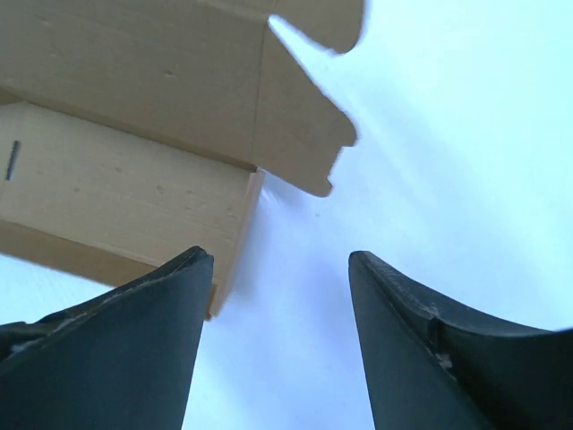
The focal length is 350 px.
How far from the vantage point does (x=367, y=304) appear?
0.388ft

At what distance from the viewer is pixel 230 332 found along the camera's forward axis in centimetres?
26.5

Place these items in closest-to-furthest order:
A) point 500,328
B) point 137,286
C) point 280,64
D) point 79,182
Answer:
point 500,328, point 137,286, point 280,64, point 79,182

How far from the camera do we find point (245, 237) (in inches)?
10.40

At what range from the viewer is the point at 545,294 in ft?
0.903

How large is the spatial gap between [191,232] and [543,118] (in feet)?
0.943

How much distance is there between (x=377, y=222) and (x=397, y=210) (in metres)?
0.018

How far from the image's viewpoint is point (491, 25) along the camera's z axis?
0.889ft

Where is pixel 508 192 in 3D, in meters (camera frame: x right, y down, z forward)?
(0.176, -0.016, 0.273)

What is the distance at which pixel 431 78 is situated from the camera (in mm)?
269

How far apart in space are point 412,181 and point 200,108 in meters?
0.175

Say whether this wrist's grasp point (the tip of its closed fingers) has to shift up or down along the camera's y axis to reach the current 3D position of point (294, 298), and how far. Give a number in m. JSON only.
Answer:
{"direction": "down", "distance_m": 0.047}

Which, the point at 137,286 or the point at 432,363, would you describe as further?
the point at 137,286

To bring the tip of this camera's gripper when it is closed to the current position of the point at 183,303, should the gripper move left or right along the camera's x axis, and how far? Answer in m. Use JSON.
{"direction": "left", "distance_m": 0.030}

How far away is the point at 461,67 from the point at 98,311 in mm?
295

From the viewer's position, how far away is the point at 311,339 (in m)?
0.268

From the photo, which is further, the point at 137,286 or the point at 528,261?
the point at 528,261

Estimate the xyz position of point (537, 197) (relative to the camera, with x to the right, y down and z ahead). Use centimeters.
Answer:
(20.0, -1.2, 27.4)

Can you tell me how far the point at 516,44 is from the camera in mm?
272

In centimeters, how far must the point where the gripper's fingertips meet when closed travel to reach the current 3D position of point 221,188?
12.5

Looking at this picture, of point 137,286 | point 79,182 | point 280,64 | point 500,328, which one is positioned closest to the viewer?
point 500,328

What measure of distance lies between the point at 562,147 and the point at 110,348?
0.336m

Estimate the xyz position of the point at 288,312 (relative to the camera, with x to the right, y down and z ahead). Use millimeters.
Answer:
(3, 76, 267)

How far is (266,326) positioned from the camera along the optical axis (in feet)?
0.873

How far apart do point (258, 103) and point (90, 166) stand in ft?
0.560

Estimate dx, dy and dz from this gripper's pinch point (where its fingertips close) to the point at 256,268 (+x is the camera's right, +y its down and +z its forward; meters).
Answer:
(-0.018, 0.024, 0.116)

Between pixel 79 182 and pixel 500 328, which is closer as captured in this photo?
pixel 500 328
